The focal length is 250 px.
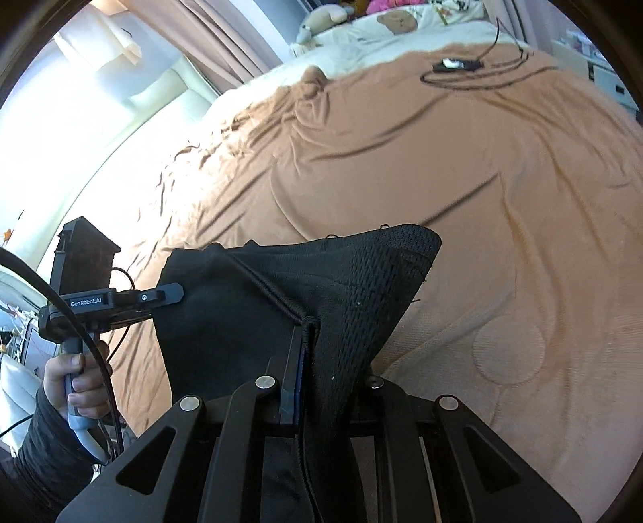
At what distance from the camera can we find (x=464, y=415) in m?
0.057

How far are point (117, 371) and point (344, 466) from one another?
0.376 m

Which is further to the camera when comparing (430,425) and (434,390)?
(434,390)

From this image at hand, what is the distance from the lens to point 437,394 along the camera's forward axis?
11.9cm

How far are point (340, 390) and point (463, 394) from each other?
0.086 metres

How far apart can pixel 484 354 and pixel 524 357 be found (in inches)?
1.06

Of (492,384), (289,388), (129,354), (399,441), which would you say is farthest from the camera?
(129,354)

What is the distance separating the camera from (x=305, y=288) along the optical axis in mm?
126

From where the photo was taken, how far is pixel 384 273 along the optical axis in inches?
3.56

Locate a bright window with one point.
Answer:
(120, 81)

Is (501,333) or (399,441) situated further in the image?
(501,333)

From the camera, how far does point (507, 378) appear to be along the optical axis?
10.3 centimetres

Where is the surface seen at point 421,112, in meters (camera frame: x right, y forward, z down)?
(0.121, 0.240, -0.183)

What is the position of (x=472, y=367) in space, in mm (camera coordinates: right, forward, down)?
(89, 119, 58)

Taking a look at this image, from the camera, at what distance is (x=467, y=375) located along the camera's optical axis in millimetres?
117

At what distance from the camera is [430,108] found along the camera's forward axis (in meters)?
0.237

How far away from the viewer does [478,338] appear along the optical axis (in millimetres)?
128

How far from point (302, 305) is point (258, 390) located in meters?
0.055

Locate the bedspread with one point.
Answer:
(482, 181)
